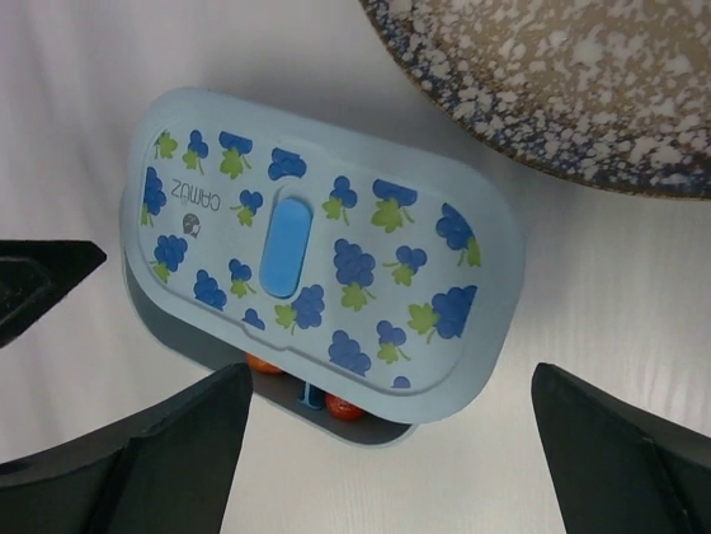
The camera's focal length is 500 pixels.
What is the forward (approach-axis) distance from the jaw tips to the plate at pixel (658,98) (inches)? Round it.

The plate at pixel (658,98) is 3 inches ahead.

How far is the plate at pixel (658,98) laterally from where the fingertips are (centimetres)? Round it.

9 centimetres right to line up with the plate at pixel (658,98).

